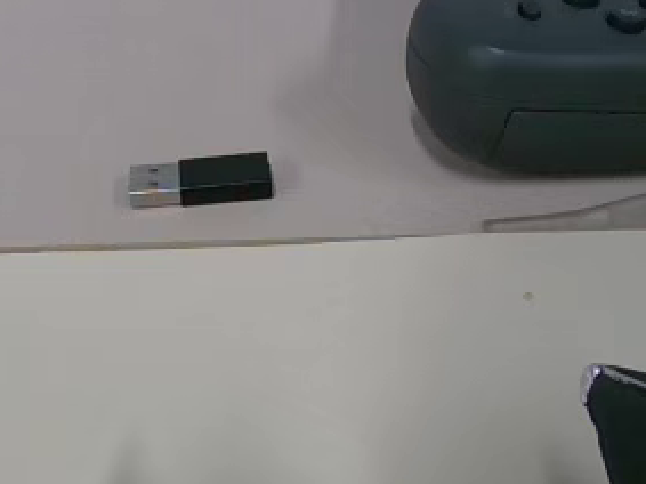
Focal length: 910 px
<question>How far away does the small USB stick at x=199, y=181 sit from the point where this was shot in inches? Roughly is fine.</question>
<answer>8</answer>
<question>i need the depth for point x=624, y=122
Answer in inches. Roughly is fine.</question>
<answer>8</answer>
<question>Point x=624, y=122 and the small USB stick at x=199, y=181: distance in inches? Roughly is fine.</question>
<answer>4</answer>
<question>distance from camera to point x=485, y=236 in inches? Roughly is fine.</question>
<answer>8</answer>
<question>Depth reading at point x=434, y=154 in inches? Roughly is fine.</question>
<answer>9</answer>
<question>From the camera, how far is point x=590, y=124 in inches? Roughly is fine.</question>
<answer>8</answer>
